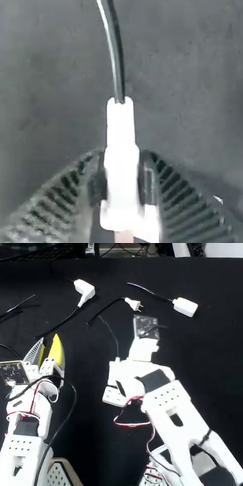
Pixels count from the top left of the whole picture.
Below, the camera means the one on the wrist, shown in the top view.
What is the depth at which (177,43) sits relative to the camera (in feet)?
0.603

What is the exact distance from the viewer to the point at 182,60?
183 millimetres

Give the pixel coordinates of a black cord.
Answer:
(99, 6)

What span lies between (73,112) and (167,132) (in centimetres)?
5.5

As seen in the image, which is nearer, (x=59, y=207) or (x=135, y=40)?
(x=59, y=207)

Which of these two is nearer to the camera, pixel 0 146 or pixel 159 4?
pixel 159 4

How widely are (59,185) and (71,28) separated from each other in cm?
12.1

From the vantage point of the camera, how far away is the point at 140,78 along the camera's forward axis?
0.628 feet

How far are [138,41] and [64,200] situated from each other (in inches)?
4.50

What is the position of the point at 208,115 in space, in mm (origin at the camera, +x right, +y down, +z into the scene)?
(44, -3, 180)

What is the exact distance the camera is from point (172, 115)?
7.34 inches

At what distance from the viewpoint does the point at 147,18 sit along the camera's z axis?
0.619ft

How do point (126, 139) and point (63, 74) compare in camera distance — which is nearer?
point (126, 139)

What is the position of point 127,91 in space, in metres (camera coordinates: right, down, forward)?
(0.003, -0.016, 0.194)

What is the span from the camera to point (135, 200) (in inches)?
4.78

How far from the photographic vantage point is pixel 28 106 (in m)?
0.216

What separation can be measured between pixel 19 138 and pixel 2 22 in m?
0.069

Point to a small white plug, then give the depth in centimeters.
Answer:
(120, 127), 12.6 centimeters

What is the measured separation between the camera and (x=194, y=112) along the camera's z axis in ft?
0.598
